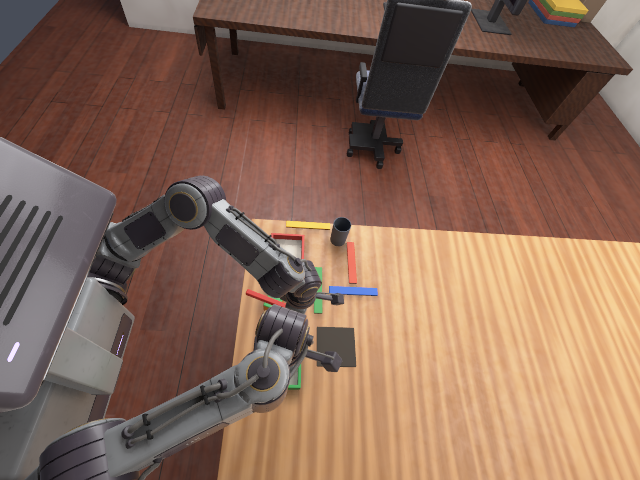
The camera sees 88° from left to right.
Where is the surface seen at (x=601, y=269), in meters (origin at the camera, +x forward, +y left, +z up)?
(1.395, -1.192, -0.125)

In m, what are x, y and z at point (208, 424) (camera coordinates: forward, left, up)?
(0.368, 0.124, -0.206)

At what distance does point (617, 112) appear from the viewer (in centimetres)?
344.2

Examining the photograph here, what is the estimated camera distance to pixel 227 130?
2670mm

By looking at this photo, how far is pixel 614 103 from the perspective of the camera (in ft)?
11.418

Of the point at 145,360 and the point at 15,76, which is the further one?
the point at 15,76

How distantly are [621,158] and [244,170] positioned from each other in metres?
3.436

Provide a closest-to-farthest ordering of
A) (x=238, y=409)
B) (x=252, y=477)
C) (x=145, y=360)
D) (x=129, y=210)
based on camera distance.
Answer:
(x=238, y=409) → (x=252, y=477) → (x=145, y=360) → (x=129, y=210)

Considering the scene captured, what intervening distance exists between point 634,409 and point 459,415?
24.28 inches

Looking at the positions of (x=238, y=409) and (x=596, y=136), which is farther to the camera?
(x=596, y=136)

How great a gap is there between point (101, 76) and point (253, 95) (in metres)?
1.305

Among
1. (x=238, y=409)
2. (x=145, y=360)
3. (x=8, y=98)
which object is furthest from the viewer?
(x=8, y=98)

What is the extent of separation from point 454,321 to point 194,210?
1004 mm

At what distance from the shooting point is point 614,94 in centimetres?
348.6

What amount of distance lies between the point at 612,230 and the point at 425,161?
1.523m

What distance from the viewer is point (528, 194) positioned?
2.670 m

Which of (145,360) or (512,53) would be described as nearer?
(145,360)

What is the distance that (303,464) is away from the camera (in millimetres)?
912

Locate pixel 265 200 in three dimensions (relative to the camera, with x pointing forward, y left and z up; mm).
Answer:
(2333, 386, 280)

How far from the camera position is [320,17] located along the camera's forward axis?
2.342 metres

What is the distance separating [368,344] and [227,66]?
303.7cm

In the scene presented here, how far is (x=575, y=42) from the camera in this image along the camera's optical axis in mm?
2599

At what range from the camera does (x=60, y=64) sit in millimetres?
2874
